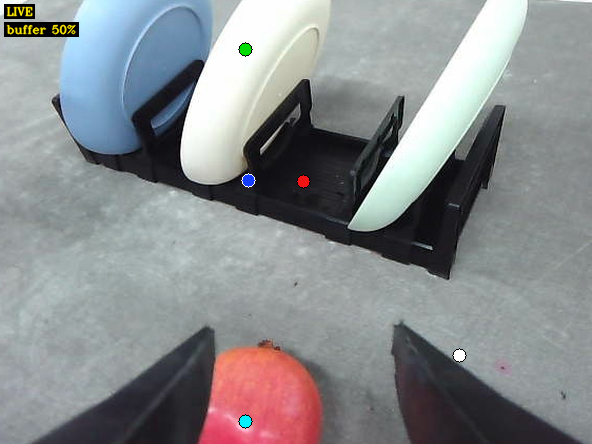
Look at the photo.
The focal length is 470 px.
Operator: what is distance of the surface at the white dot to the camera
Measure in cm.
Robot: The camera is 31.8 centimetres from the surface at the white dot.
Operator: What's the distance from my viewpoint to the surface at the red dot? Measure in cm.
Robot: Close to 44.3 centimetres.
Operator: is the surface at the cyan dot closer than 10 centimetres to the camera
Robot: nope
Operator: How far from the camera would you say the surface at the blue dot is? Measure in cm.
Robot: Roughly 41.9 centimetres.
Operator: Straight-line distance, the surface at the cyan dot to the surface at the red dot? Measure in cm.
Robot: It comes to 24.8 centimetres.
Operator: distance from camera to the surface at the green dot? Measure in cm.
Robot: Roughly 30.9 centimetres from the viewpoint.
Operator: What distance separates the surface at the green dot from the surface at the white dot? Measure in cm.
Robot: About 24.6 centimetres.
